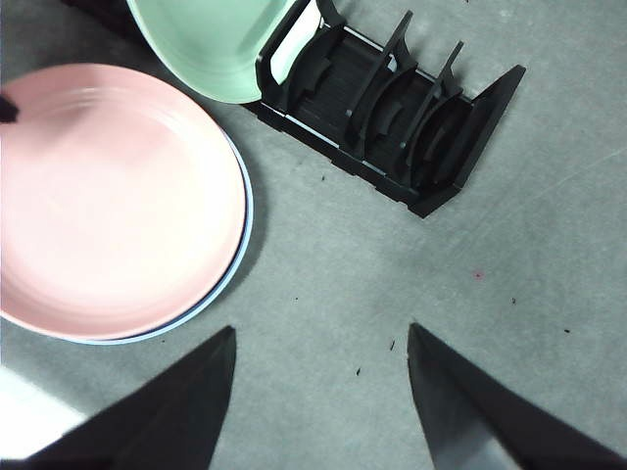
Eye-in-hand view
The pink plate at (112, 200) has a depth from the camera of 35 cm.
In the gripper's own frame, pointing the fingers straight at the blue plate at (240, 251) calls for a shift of 6 cm to the left and 6 cm down.
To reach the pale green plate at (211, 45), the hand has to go left.
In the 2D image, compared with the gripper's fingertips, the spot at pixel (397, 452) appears lower.
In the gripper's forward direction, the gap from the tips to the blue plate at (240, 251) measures 21 cm.
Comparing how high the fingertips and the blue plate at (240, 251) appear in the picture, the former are lower.
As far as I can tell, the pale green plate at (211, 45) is 34 cm from the camera.
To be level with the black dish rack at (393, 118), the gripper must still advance 30 cm.
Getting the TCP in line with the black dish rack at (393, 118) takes 6 cm to the right and 3 cm up.
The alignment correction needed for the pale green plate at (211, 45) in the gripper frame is 8 cm to the left and 8 cm up.
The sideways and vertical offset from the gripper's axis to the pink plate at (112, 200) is 17 cm to the left and 3 cm down.
